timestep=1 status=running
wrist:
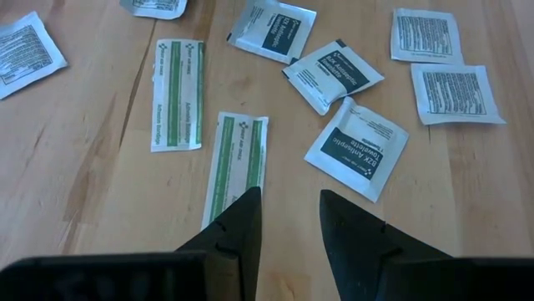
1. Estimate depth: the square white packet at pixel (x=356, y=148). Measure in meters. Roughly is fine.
About 0.18m
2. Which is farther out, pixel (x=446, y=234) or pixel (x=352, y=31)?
Pixel (x=352, y=31)
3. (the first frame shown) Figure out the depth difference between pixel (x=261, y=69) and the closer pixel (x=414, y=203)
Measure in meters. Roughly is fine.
About 0.03m
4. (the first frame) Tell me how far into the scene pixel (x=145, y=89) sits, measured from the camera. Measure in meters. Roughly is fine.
About 0.19m
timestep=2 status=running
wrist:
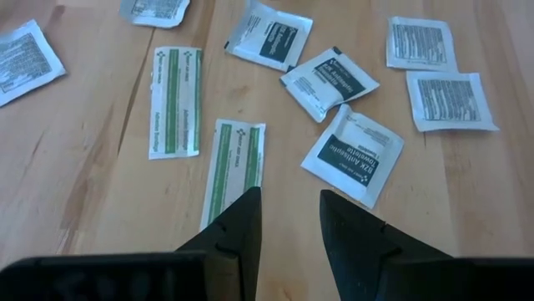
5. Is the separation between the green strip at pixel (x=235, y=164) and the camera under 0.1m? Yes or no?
No
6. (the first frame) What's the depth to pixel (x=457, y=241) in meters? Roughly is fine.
About 0.16m
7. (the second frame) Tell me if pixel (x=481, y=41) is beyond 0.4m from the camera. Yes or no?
No
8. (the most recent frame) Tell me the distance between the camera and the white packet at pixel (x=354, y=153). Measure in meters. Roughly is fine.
About 0.18m
